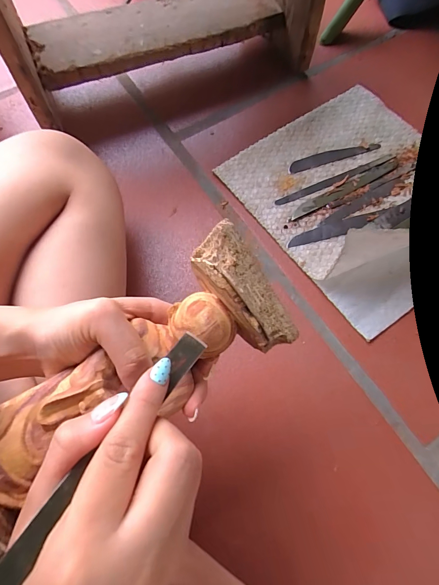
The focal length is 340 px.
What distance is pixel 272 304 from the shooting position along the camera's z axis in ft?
0.66

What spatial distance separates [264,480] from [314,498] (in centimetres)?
4.9

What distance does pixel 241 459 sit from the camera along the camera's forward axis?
342mm

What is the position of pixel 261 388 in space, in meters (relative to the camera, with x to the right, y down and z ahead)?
(0.046, 0.103, 0.363)

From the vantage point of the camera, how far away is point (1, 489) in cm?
17.9

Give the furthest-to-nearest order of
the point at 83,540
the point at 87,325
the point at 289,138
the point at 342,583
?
the point at 289,138
the point at 342,583
the point at 87,325
the point at 83,540

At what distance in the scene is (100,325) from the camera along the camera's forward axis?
19.3cm

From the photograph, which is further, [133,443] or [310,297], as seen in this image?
[310,297]

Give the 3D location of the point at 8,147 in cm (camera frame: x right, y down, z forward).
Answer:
(-19.5, -13.4, 31.2)

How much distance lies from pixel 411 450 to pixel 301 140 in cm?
42.3

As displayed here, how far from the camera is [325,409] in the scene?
1.164 ft

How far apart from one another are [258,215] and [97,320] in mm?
309

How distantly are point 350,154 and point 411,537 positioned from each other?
464 millimetres

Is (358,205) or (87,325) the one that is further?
(358,205)

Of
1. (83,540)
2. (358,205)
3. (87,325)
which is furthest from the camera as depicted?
(358,205)

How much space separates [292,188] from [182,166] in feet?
0.54

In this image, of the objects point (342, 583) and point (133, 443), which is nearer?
point (133, 443)

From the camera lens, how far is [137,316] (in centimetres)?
22.6

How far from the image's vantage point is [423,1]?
0.62 metres

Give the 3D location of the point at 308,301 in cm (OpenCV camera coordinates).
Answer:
(10.7, 1.0, 40.8)

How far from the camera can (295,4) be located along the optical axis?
0.51 metres

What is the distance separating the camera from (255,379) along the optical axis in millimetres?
366

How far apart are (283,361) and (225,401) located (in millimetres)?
76
